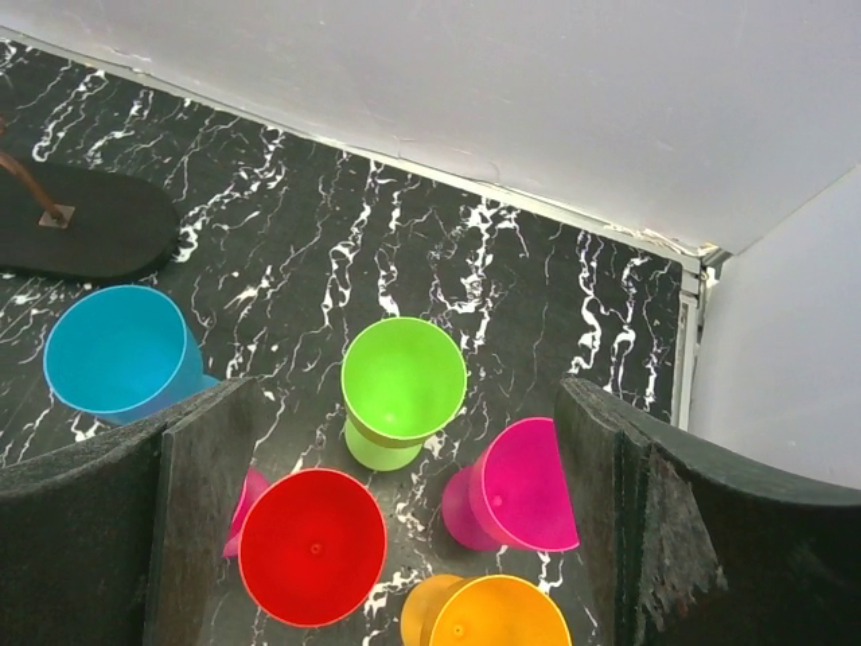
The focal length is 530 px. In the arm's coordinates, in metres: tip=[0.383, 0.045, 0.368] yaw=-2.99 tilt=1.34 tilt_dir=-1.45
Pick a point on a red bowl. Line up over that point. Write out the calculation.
Red bowl: at (312, 539)
Spot straight below the gripper: (369, 493)
Gap right in the picture ~ -0.037 m
Gap up in the picture ~ -0.018 m
Picture right, in the arm's axes = (cos(yaw), sin(yaw)) = (cos(-2.99), sin(-2.99)) = (-0.989, -0.151)
Picture up, in the arm's axes = (-sin(yaw), cos(yaw)) = (0.151, -0.989)
Move = gap right * picture right + gap up * picture up = -0.037 * (-0.989, -0.151) + (-0.018) * (0.151, -0.989) = (0.034, 0.023) m
New position = tip + move = (0.383, 0.045) + (0.034, 0.023) = (0.417, 0.068) m
Length of the move = sqrt(0.034**2 + 0.023**2) = 0.041 m
Lined up already (within 0.02 m)? 0.041 >= 0.02, so no
